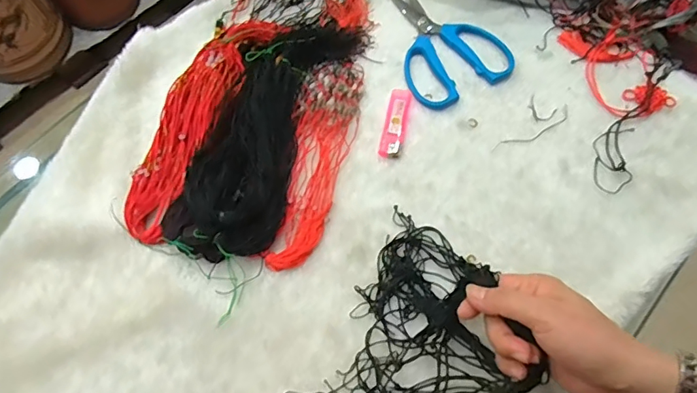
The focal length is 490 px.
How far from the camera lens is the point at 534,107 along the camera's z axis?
51.7cm

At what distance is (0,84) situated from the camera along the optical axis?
4.957 ft

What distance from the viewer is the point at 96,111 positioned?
1.748 feet

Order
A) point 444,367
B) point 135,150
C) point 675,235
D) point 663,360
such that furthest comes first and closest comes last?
point 135,150, point 675,235, point 444,367, point 663,360

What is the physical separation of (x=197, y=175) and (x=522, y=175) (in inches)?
12.46

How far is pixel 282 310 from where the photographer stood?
447 mm

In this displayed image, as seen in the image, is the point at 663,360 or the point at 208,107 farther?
the point at 208,107

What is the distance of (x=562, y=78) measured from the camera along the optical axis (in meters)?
0.528

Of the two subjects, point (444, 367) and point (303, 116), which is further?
point (303, 116)

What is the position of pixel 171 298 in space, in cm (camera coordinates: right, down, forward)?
(-16.2, 9.3, 44.9)

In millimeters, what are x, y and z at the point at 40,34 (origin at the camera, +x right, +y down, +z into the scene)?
(-882, -463, 1401)

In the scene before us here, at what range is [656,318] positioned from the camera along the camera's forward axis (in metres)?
1.247

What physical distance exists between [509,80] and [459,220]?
174 millimetres

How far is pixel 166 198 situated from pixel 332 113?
0.189 meters

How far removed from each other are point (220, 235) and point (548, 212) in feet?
1.022

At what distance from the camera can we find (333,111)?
0.517m

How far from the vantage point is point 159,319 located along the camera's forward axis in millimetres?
445

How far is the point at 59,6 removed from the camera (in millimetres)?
1506

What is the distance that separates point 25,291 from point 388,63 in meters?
0.429

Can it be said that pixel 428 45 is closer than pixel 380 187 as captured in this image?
No

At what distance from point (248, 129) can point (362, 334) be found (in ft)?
0.741

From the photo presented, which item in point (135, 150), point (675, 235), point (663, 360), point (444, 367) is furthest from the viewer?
point (135, 150)

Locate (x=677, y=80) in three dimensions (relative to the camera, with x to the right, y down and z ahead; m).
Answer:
(0.349, -0.123, 0.520)
